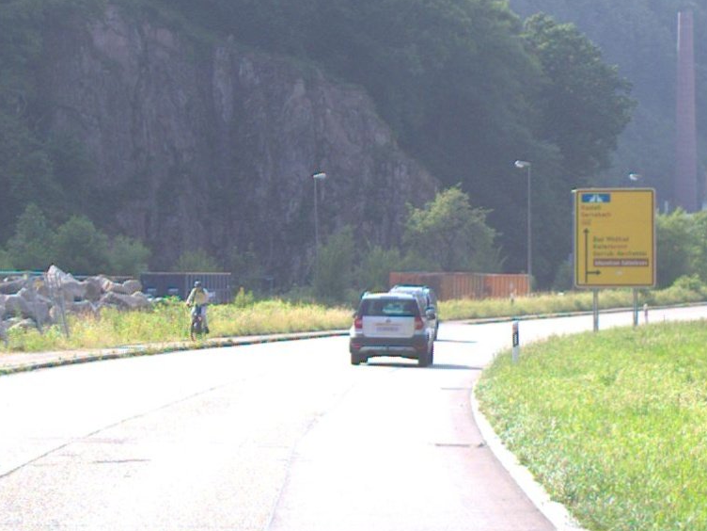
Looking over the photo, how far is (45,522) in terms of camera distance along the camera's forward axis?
21130mm

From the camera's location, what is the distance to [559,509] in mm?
23189

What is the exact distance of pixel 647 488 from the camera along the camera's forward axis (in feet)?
73.6

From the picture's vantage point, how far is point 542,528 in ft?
69.3
